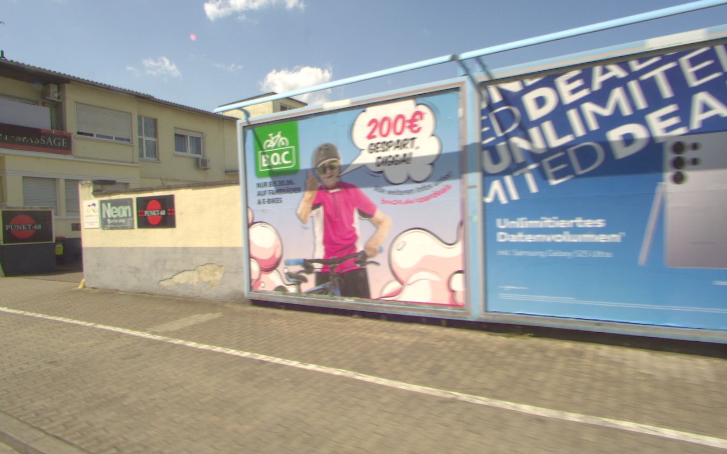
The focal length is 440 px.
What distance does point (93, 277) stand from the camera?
9646mm

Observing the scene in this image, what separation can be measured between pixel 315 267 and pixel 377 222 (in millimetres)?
1236

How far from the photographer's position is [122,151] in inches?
768

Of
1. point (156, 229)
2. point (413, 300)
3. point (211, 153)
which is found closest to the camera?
point (413, 300)

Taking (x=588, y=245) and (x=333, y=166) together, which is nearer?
(x=588, y=245)

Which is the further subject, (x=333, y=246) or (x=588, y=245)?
(x=333, y=246)

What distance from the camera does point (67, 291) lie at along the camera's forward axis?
9.26 m

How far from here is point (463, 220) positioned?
5414 mm

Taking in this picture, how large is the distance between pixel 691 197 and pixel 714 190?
7.1 inches

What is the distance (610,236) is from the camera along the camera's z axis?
15.4 ft

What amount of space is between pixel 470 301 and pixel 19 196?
17.7m

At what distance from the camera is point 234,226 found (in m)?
7.47

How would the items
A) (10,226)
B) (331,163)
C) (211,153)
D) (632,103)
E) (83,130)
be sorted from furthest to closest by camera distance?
1. (211,153)
2. (83,130)
3. (10,226)
4. (331,163)
5. (632,103)

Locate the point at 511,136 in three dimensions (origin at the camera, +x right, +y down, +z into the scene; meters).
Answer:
(1.68, -0.99, 5.10)

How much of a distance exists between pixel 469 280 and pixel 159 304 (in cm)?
530

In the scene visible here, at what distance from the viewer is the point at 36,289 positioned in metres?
9.87

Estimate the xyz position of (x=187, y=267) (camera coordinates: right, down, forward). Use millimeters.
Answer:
(-3254, 721, 8091)

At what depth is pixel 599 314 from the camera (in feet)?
15.7

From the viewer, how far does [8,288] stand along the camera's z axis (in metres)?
10.2

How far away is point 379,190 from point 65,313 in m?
5.58

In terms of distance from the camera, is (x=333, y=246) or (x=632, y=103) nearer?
(x=632, y=103)

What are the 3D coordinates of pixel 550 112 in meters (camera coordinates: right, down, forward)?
(2.03, -1.20, 4.92)

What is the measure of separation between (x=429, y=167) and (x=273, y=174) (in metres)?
2.59
